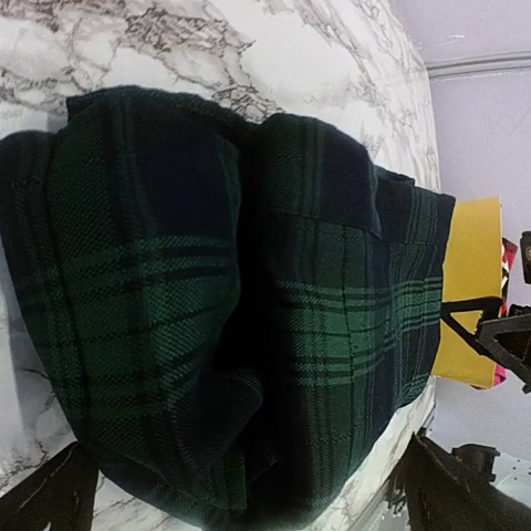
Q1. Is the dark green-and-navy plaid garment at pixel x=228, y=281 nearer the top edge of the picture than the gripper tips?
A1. yes

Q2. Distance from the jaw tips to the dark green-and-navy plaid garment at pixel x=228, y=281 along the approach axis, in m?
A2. 0.037m

